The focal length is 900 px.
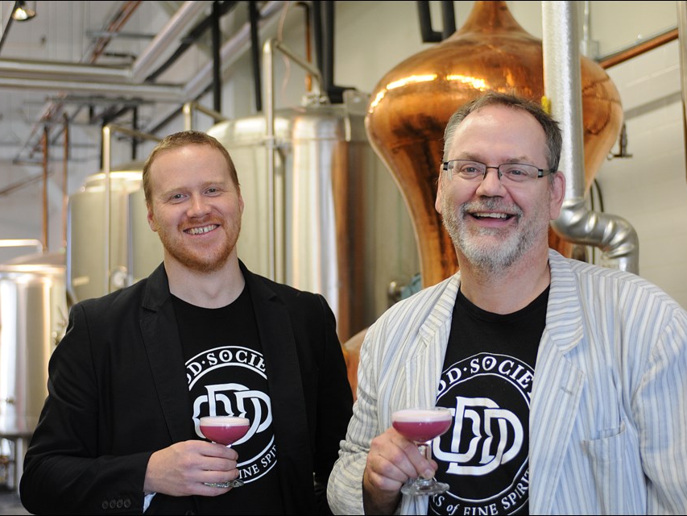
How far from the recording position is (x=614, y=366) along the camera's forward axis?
5.49 ft

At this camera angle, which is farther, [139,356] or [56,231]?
[56,231]

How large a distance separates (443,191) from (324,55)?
3.89m

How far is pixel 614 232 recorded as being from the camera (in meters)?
2.75

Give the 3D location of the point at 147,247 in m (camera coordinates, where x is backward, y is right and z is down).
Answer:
(-5.50, -1.19, -0.07)

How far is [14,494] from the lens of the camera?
857cm

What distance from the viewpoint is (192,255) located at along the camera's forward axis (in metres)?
2.20

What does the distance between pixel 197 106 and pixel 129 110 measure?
660 centimetres

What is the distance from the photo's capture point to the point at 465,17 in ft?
18.6

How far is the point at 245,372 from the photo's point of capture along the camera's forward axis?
2.17m

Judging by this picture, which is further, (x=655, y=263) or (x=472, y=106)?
(x=655, y=263)

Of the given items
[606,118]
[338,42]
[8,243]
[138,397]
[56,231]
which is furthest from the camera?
[56,231]

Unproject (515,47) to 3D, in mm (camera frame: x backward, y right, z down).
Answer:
(-3222, 610, -749)

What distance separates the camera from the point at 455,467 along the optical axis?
1.75m

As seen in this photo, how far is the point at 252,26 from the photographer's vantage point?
6660 millimetres

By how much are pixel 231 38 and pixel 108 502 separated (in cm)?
622

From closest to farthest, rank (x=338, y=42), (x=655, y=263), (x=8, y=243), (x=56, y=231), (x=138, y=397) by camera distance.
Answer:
(x=138, y=397) < (x=655, y=263) < (x=338, y=42) < (x=8, y=243) < (x=56, y=231)

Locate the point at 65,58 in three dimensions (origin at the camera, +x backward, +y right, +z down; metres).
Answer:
(-10.88, -3.35, -2.40)

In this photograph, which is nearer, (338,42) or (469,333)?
(469,333)

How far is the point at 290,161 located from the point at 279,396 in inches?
94.8

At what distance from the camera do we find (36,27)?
9.89 meters

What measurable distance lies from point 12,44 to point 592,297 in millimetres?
10183

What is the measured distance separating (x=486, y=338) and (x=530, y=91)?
1.52 meters
